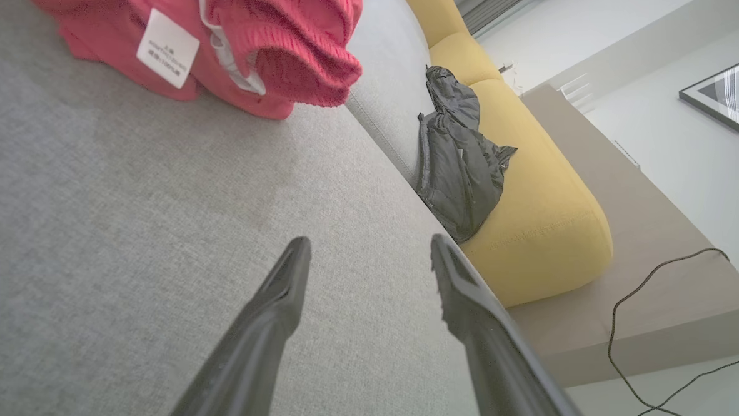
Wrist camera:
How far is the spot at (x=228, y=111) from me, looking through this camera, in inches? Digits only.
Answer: 8.8
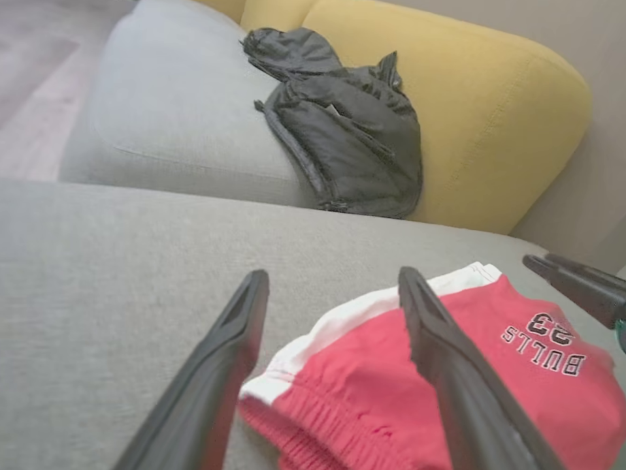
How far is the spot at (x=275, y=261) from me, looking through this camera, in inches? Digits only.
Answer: 10.5
